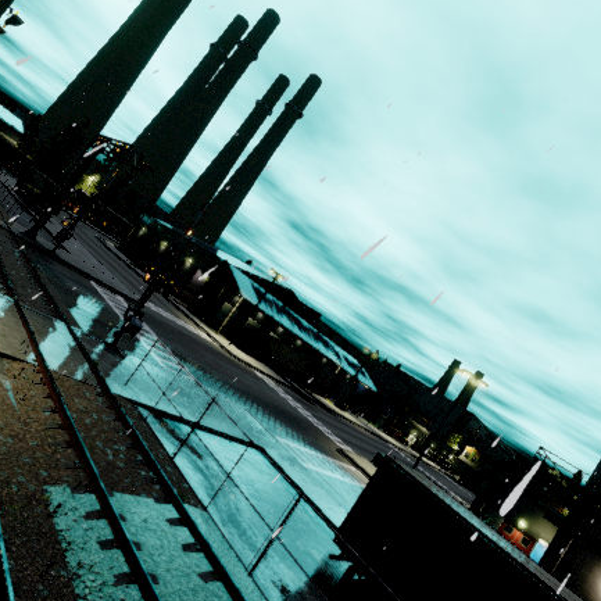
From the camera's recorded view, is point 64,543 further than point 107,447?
No

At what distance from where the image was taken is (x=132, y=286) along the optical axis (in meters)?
45.3

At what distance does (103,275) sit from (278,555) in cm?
3088

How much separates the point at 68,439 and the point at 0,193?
48420 millimetres

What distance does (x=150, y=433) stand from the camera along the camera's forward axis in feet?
44.5

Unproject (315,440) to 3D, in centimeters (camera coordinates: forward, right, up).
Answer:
(3167, 105, -998)

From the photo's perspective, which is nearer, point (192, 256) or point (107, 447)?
point (107, 447)

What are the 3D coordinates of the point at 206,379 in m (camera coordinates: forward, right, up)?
(26.84, -5.73, -4.81)

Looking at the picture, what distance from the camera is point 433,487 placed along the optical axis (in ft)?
42.9

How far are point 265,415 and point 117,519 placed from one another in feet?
67.6

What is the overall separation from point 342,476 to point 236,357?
2122 cm

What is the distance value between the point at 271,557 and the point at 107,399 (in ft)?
21.9

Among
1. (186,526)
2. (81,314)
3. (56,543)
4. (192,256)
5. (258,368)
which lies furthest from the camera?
(192,256)

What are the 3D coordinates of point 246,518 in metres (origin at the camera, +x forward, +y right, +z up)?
(13.44, -1.64, -6.58)

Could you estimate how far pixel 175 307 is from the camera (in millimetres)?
52953

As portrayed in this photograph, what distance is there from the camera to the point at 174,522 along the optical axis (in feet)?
31.7

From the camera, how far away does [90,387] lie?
13.7m

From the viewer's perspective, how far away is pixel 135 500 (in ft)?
31.3

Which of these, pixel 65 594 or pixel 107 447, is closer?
pixel 65 594

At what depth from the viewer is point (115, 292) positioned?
34.6 meters

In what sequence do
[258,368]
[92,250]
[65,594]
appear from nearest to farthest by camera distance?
1. [65,594]
2. [258,368]
3. [92,250]

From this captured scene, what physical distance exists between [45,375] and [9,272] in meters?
10.6

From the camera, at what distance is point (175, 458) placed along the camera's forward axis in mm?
13219
